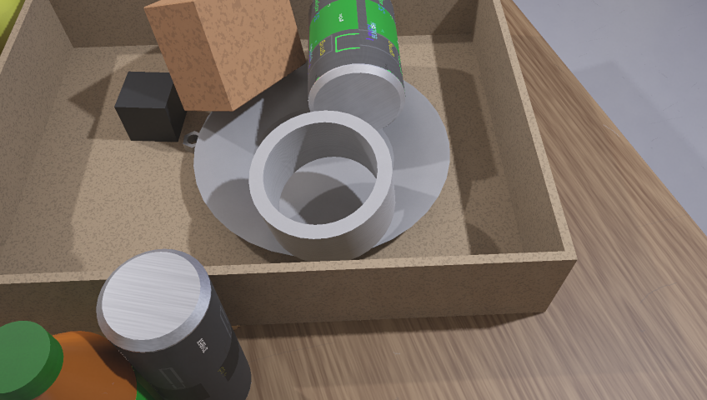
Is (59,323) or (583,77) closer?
(59,323)

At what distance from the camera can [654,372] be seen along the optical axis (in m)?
0.39

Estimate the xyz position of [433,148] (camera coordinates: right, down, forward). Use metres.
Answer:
(0.065, -0.041, 0.470)

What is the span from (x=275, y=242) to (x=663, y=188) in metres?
0.31

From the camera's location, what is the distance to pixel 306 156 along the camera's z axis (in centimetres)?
43.4

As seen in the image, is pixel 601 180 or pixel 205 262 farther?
pixel 601 180

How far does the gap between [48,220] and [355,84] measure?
0.26m

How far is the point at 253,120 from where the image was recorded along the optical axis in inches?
19.64

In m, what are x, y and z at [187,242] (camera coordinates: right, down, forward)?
(-0.125, 0.032, 0.441)

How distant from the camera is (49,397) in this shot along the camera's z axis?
0.799 feet

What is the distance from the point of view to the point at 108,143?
0.50 metres

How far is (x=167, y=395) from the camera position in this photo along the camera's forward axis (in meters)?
0.32

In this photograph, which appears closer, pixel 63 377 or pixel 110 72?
pixel 63 377

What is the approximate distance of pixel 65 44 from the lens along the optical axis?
1.811 ft

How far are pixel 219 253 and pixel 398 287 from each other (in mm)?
146

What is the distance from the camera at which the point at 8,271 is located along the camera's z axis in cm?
42.8

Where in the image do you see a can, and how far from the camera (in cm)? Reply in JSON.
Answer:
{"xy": [355, 60], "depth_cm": 41.8}

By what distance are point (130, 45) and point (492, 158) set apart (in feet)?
1.19
